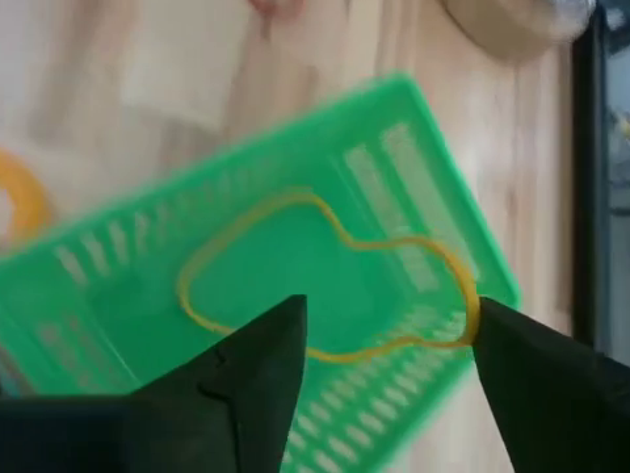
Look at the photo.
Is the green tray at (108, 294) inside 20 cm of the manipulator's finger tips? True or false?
True

